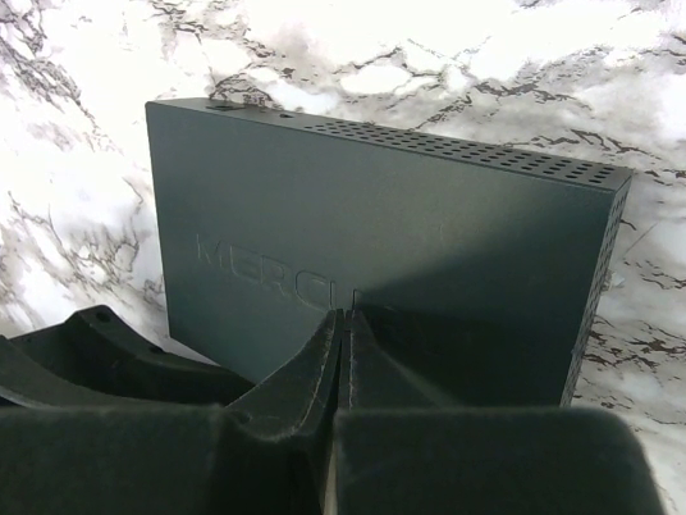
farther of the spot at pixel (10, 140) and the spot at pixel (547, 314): spot at pixel (10, 140)
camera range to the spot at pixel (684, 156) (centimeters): 11.0
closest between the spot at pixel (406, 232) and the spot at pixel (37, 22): spot at pixel (406, 232)
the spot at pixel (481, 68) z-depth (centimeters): 13.1
